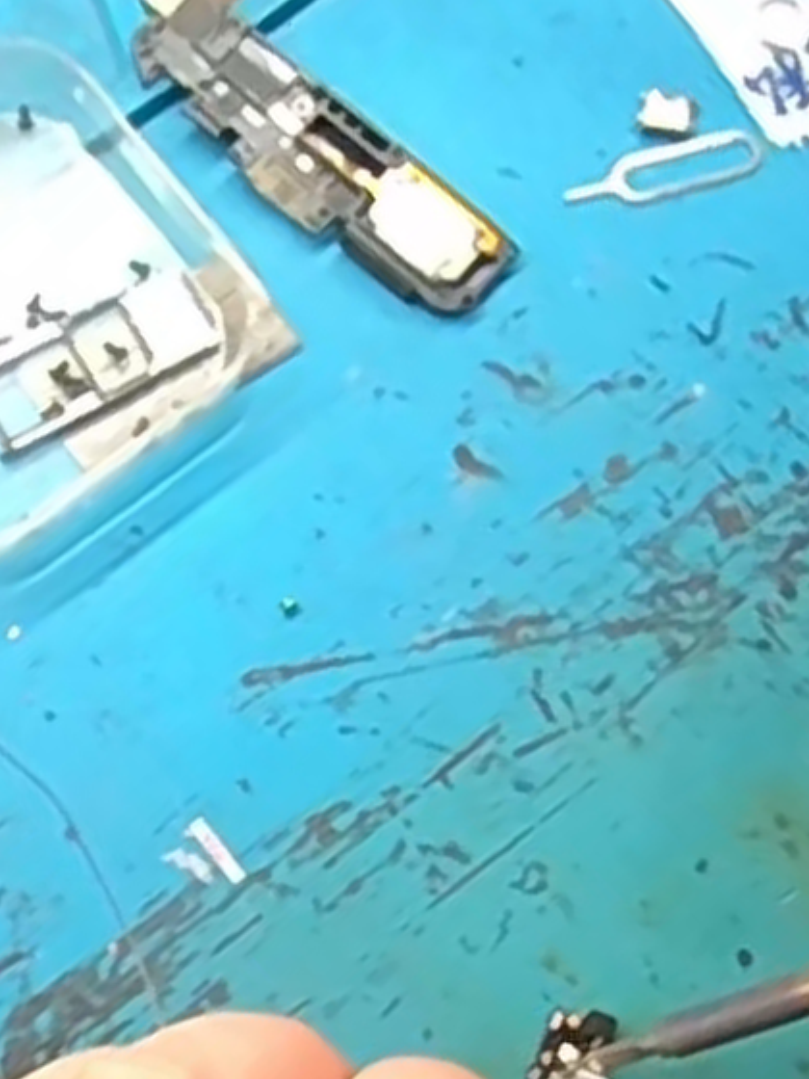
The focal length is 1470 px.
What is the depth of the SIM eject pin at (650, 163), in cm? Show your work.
Edge pixels: (564, 194), (761, 148)
Physical size ≈ 3.2 cm
Apparent size = sqrt((761 - 564)^2 + (194 - 148)^2) = 202 px
Depth = focal length * physical size / apparent size = 1470 * 3.2 / 202 = 23.3 cm
